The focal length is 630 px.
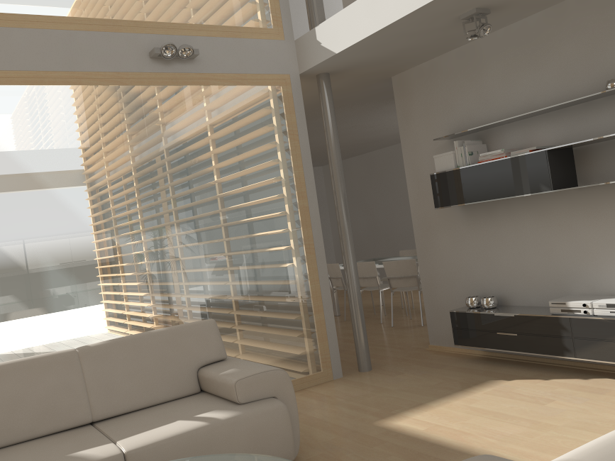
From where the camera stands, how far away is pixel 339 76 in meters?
5.86

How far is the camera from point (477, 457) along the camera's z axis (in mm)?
1908

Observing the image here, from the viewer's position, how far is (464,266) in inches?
223

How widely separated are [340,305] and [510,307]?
552 cm

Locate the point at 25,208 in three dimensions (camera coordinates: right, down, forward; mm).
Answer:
(-1922, -152, 4294)

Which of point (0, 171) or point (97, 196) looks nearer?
point (0, 171)

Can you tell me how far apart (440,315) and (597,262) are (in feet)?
5.77

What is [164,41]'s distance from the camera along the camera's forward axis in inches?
193

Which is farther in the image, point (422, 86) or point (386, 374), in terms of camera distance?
point (422, 86)

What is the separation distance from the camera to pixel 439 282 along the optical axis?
19.6 feet

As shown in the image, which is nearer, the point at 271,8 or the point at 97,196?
the point at 97,196

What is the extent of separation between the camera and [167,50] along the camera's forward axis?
190 inches

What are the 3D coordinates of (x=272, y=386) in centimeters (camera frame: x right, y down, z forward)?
(-20, 89, 358)

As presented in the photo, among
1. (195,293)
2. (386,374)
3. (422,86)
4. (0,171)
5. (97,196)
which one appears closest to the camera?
(0,171)

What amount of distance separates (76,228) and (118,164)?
1.85 ft

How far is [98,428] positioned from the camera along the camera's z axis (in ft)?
11.3

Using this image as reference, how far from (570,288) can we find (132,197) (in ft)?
11.1

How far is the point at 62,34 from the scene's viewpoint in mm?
4506

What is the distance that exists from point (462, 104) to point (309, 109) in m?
2.24

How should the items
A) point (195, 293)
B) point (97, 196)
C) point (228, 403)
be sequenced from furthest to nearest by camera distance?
1. point (195, 293)
2. point (97, 196)
3. point (228, 403)

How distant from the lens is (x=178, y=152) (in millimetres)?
4904

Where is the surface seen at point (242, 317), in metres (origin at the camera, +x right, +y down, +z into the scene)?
(-0.52, 0.70, 5.09)

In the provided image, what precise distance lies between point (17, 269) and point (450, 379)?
10.8ft
